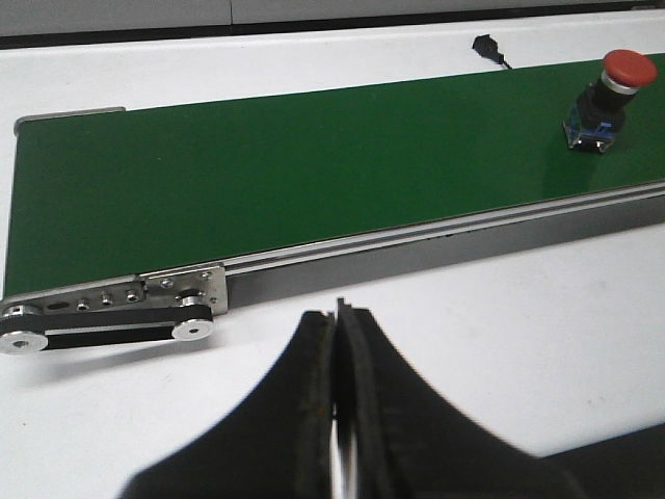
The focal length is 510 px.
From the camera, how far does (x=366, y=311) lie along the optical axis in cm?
12.0

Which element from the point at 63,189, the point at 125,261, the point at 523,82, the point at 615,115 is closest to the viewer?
the point at 125,261

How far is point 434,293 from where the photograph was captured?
41.2 cm

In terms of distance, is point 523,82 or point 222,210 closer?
point 222,210

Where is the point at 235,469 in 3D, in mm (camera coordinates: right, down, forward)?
(-11, 28, 60)

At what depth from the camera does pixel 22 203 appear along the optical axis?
34.4 centimetres

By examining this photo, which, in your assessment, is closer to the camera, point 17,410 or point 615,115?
point 17,410

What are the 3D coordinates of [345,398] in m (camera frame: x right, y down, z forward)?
(0.002, 0.035, 0.103)

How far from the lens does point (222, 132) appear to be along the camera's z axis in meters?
0.401

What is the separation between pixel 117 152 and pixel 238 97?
17.7 centimetres

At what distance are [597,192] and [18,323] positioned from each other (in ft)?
1.341

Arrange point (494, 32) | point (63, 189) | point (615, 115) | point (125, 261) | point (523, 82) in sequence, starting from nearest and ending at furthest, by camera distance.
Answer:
point (125, 261), point (63, 189), point (615, 115), point (523, 82), point (494, 32)

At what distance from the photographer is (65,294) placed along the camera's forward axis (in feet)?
1.015

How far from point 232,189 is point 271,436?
0.312 meters

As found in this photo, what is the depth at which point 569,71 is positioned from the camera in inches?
19.07

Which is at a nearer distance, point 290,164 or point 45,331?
point 45,331

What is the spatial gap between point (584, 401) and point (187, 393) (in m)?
0.282

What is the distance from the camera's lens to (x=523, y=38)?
63.2 centimetres

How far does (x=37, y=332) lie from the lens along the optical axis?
0.968ft

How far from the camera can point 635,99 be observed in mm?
469

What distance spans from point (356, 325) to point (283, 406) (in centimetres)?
3.8

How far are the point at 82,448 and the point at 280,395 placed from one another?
307 millimetres

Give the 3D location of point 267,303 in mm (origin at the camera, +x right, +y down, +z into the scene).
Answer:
(-51, 59, 394)
